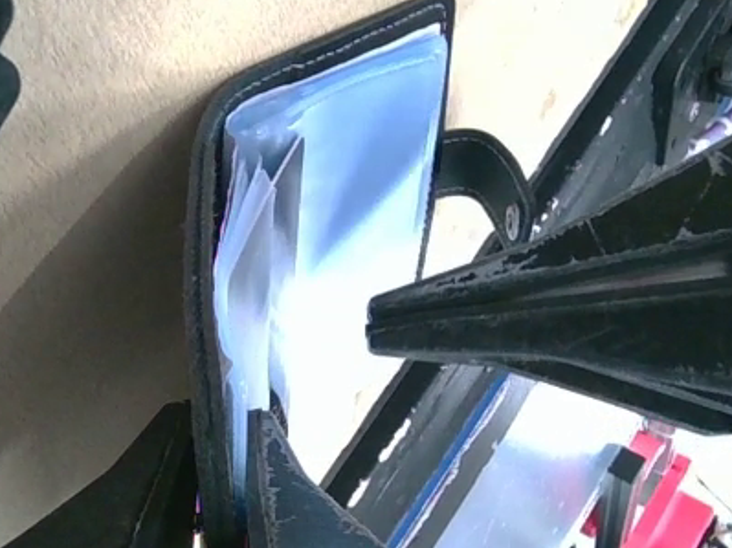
Could you estimate how far pixel [622, 44] is from the camera in inches? Answer in JSON. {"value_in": 13.1}
is pixel [721, 230] nearer to camera compared to the open card holder at [332, 175]
Answer in JSON. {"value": true}
I want to know how far pixel [63, 275] is from the camera. I need it in inches. Answer in JSON. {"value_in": 5.0}
Figure out whether pixel [127, 400] or pixel [327, 404] is nearer the camera. Answer in JSON. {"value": "pixel [127, 400]"}
